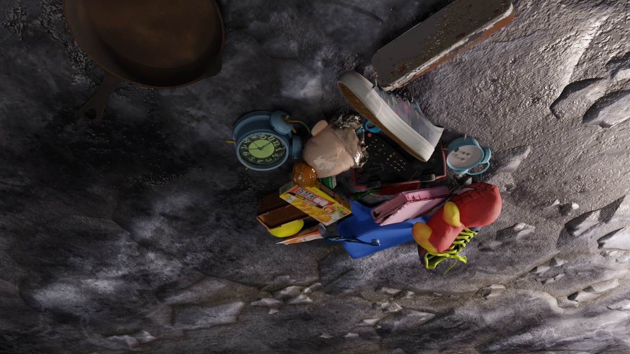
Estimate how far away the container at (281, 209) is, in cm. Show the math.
Opposite edges: (271, 192), (303, 219)
Real span ≈ 9.7 cm
Span in pixels = √((303 − 271)² + (219 − 192)²) = 42 px
Focal length ≈ 450 px
Distance from the camera = focal length × real span / span in pixels = 450 × 9.7 / 42 = 103.9 cm
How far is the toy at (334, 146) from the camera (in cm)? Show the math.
Opposite edges: (292, 177), (365, 146)
Real span ≈ 15.3 cm
Span in pixels = √((365 − 292)² + (177 − 146)²) = 79 px
Distance from the camera = focal length × real span / span in pixels = 450 × 15.3 / 79 = 87.2 cm
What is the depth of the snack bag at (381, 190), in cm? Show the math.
Opposite edges: (350, 196), (420, 185)
Real span ≈ 15.5 cm
Span in pixels = √((420 − 350)² + (196 − 185)²) = 71 px
Distance from the camera = focal length × real span / span in pixels = 450 × 15.5 / 71 = 98.2 cm
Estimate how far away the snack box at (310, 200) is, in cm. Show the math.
Opposite edges: (288, 182), (344, 217)
Real span ≈ 14.0 cm
Span in pixels = √((344 − 288)² + (217 − 182)²) = 66 px
Distance from the camera = focal length × real span / span in pixels = 450 × 14.0 / 66 = 95.5 cm
